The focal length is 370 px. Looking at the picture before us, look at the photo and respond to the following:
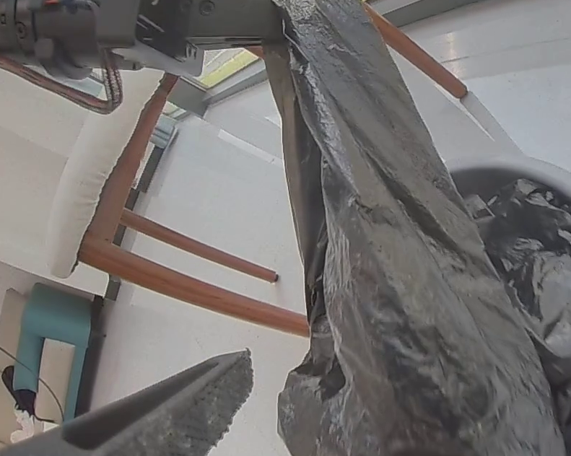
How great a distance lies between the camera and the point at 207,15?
0.16 m

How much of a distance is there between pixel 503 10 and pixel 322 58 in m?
0.60

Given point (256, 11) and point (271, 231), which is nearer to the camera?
point (256, 11)

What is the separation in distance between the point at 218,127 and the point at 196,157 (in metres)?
0.23

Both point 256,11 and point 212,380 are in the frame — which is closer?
point 212,380

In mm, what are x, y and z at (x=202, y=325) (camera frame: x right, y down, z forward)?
(-257, 291, 1180)

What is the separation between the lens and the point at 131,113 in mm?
339

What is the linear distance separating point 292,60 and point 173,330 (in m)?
1.42

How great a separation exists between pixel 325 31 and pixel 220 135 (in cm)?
167.1

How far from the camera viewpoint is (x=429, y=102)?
613 mm

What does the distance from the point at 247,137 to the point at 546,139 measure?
113.8cm

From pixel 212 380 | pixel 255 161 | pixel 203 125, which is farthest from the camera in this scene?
pixel 203 125

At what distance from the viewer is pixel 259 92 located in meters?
1.49

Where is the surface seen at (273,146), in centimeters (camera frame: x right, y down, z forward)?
(-4.3, -24.4, 115.4)

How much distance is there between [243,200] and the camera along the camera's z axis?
1205 mm

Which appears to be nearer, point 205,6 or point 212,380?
point 212,380

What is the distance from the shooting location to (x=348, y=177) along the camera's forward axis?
0.406ft

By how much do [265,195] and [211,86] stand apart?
50.60 inches

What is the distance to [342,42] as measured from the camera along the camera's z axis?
138 millimetres

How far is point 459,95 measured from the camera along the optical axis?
0.53 m

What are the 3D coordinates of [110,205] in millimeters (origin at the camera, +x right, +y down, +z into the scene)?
(-178, -19, 391)

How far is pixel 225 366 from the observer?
0.09 meters

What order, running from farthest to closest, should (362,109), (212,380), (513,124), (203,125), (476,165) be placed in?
(203,125)
(513,124)
(476,165)
(362,109)
(212,380)
